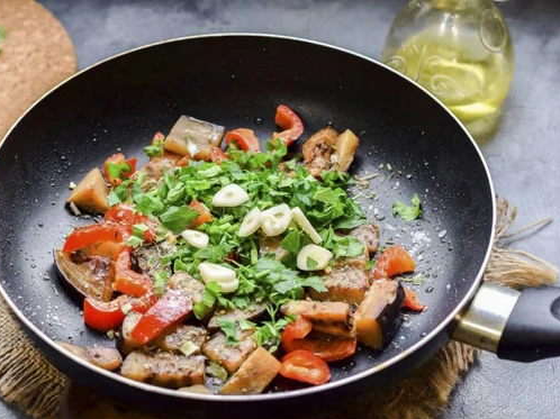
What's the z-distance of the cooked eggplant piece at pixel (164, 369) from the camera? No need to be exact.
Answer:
24 inches
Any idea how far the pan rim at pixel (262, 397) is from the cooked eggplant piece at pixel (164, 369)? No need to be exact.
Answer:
3 inches
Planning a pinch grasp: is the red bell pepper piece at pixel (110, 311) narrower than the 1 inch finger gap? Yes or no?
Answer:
yes
